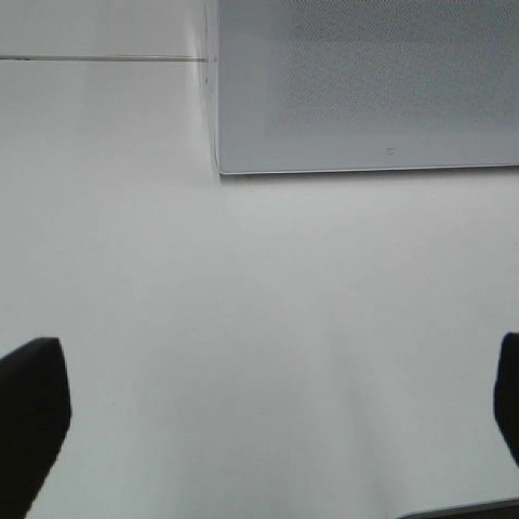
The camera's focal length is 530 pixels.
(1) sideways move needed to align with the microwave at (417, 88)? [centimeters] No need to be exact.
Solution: right: 12 cm
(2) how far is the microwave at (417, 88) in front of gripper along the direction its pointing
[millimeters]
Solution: 392 mm
